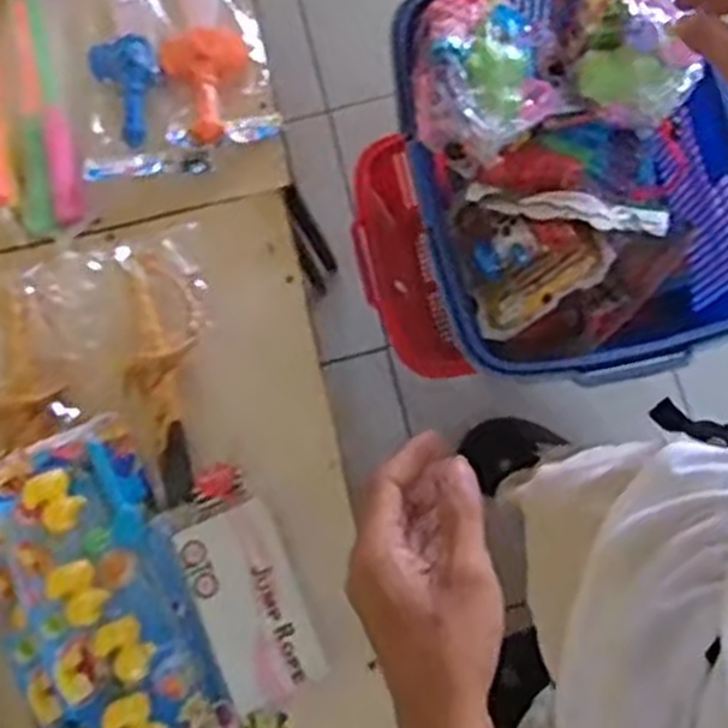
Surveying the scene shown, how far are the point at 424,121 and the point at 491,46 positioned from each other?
0.09m

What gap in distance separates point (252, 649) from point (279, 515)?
0.13m

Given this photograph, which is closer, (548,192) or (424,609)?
(424,609)

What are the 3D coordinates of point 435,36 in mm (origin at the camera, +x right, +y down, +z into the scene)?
(63, -289, 793)

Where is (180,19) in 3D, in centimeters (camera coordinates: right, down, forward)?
(-21.3, -40.4, 107.1)

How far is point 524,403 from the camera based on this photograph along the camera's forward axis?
1340mm

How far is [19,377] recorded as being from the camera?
3.308 feet

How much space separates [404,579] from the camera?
1.474ft

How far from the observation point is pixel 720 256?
35.42 inches

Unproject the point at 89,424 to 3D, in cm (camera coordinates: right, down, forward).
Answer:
(-27.1, 5.4, 97.4)

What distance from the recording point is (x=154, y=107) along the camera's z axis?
105.0 centimetres

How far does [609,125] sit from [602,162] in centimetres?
3.5

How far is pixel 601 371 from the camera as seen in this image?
79.5 centimetres

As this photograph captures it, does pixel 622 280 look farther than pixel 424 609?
Yes

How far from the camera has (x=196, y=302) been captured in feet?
3.34

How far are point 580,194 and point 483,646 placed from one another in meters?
0.49

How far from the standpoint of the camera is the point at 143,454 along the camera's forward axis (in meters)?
0.98

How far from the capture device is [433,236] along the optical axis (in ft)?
2.72

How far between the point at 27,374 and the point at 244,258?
9.85 inches

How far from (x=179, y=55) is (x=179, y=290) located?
27.8cm
